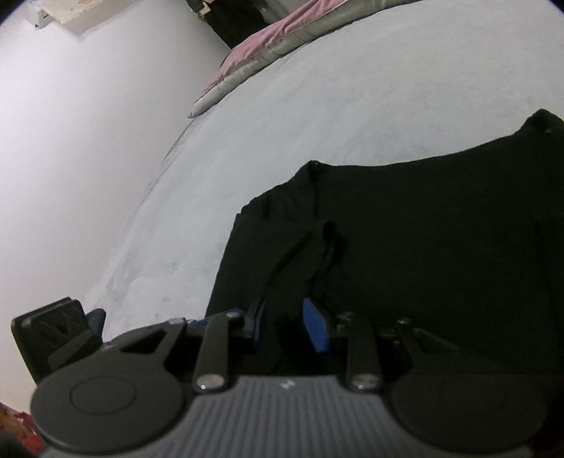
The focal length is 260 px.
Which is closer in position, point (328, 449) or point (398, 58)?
point (328, 449)

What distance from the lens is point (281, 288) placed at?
174mm

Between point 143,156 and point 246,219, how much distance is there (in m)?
1.582

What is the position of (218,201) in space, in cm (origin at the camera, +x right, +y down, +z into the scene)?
(-9.7, -5.5, 36.1)

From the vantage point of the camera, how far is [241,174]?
1.171 ft

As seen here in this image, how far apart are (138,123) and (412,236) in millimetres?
1826

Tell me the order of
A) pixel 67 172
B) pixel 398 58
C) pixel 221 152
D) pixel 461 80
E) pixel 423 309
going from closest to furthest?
1. pixel 423 309
2. pixel 461 80
3. pixel 398 58
4. pixel 221 152
5. pixel 67 172

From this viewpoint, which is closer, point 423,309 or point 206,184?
point 423,309

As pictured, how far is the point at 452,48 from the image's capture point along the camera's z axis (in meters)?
0.200

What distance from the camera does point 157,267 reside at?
0.399m

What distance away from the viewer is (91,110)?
3.868ft

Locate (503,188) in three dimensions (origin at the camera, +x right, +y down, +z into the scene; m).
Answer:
(0.124, -0.030, 0.109)

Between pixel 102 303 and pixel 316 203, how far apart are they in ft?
2.382

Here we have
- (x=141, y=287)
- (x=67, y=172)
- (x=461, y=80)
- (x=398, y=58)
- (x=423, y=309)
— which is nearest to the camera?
(x=423, y=309)

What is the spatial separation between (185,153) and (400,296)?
79.2 cm

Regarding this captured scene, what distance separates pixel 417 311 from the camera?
118 mm

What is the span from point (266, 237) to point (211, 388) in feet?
0.555

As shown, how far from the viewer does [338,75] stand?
1.113 feet

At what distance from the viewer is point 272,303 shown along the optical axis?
0.172 metres

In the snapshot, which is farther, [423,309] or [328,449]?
[423,309]

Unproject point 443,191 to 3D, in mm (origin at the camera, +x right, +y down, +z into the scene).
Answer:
(96, -30, 139)

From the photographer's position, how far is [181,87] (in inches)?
62.04

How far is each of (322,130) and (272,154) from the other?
78 mm
